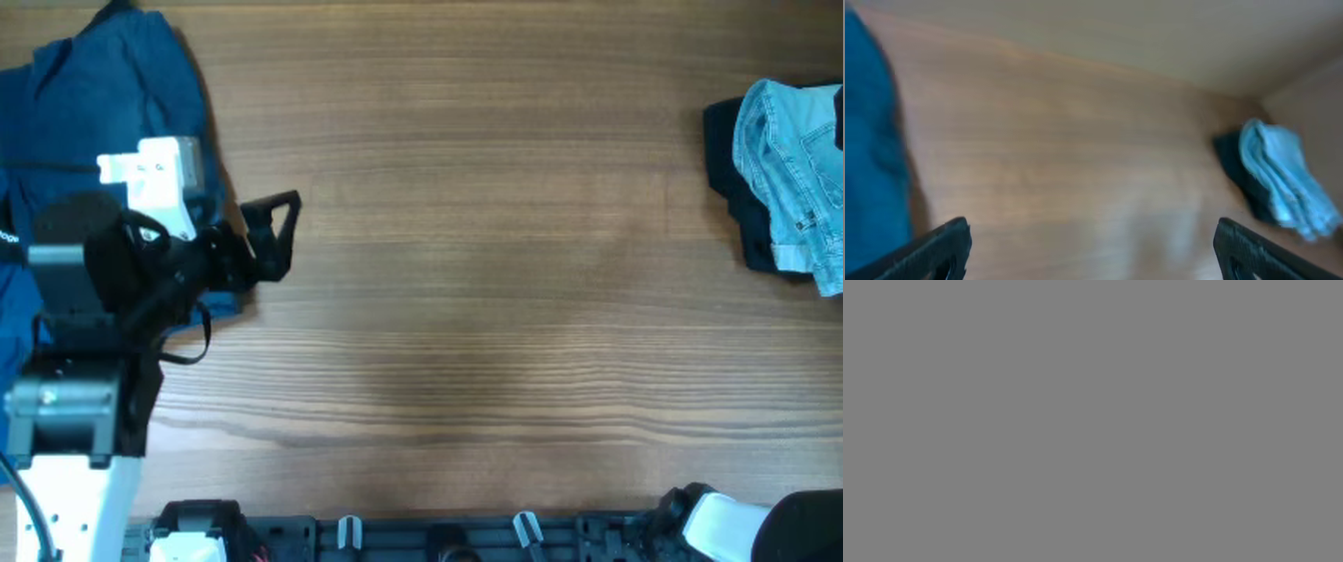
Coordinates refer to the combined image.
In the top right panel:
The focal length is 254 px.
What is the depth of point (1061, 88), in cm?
53.6
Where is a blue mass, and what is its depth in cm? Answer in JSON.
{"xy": [872, 156], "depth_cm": 27.8}
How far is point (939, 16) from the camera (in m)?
0.46
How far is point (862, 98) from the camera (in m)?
0.32
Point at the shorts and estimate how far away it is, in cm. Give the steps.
Pixel: (1282, 181)
Edges: (1254, 119), (1316, 238)
Size in the image = √((1316 - 1254)² + (238 - 119)²) = 134 px
Actual size ≈ 31.3 cm
Depth = focal length × actual size / size in the image = 254 × 31.3 / 134 = 59.3 cm
